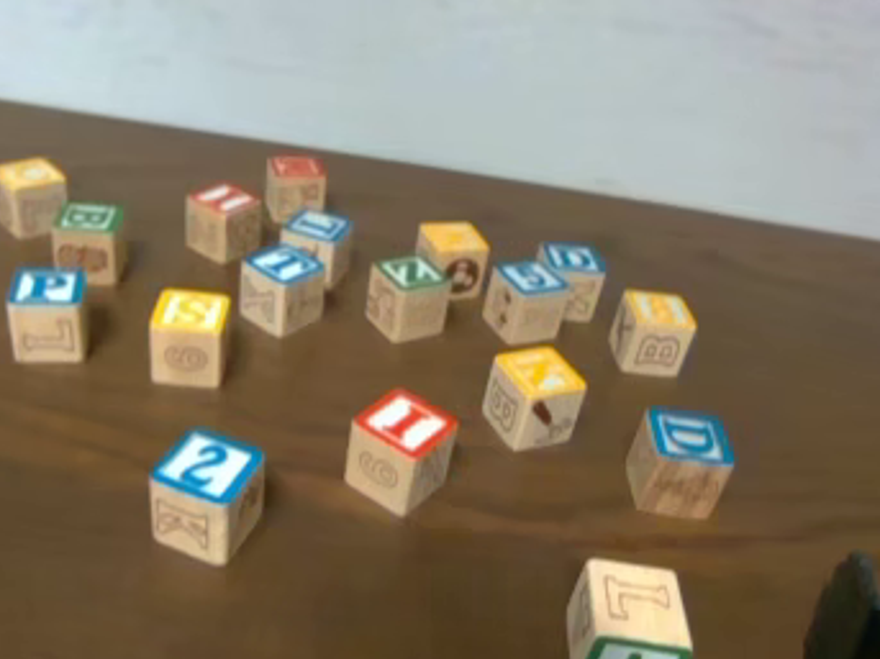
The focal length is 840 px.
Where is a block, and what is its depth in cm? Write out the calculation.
Pixel: (211, 473)
Endpoints: (186, 553), (225, 436)
Size in the image = sqrt((225 - 186)^2 + (553 - 436)^2) = 123 px
Real size: about 4.2 cm
Distance = focal length * real size / size in the image = 840 * 4.2 / 123 = 28.7 cm
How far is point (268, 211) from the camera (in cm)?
49.9
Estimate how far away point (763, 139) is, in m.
0.561
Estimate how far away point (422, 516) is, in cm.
31.9
